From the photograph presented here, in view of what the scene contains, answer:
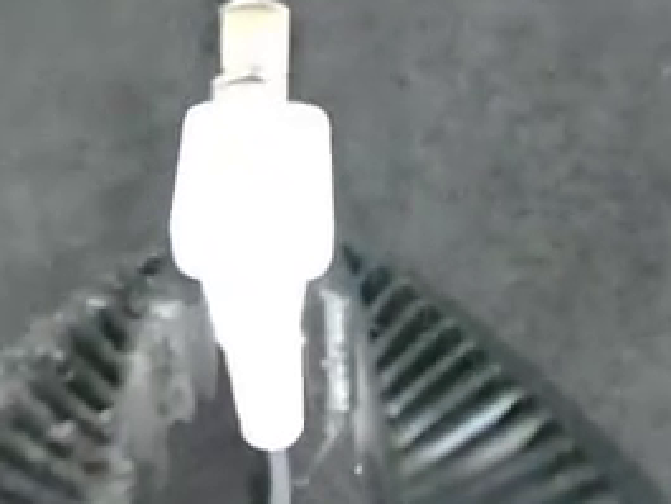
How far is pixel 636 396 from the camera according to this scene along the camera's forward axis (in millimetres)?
139

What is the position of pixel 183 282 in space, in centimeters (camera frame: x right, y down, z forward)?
(-1.5, 0.3, 11.5)

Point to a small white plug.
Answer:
(254, 196)

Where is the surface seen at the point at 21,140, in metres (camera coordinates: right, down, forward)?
(-0.032, -0.011, 0.117)

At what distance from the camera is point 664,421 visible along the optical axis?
0.464ft

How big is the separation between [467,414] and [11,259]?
5.3 centimetres

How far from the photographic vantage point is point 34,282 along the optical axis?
12.6 centimetres

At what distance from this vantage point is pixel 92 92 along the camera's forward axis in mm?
115

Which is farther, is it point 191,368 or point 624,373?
point 624,373

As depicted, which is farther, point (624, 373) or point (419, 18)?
point (624, 373)

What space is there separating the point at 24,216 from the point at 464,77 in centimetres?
4.8

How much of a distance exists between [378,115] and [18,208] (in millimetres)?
39

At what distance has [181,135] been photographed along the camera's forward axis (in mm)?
118

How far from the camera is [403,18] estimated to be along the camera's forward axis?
0.370ft

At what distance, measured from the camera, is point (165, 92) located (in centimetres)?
11.5

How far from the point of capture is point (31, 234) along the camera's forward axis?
0.123 m
